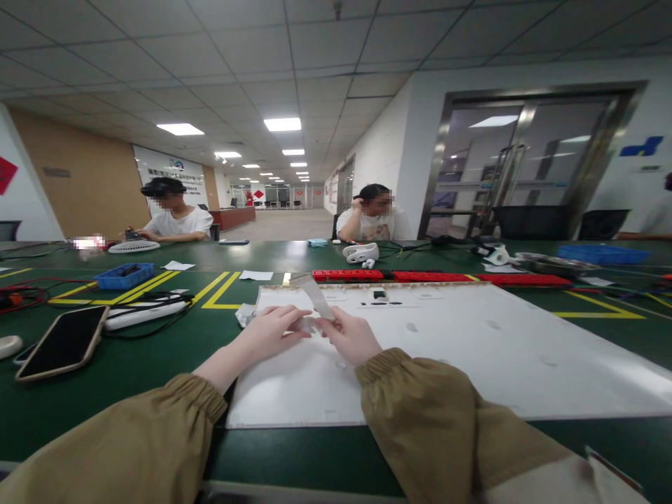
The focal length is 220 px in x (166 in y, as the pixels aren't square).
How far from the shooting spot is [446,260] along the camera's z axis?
1122 millimetres

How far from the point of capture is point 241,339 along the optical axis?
303mm

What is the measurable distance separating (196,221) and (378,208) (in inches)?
48.14

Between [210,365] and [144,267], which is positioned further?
[144,267]

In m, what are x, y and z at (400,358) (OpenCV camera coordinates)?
(0.077, 0.176, 0.301)

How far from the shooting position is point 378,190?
1.368m

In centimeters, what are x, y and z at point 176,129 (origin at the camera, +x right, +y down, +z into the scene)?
(-293.6, -304.2, 366.8)

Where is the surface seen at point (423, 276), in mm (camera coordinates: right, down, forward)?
(237, 92, 700)

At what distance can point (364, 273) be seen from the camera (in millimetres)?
680

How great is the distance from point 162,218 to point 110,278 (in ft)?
4.112

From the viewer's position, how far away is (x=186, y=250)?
135.9 centimetres

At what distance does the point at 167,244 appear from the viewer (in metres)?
1.142

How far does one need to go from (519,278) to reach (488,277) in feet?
0.261

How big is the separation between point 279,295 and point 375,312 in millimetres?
227

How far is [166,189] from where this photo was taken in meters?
1.274

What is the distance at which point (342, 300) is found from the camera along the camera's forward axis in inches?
22.67

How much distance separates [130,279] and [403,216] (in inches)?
57.28

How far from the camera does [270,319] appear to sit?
33.6 centimetres

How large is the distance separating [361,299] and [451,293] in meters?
0.229
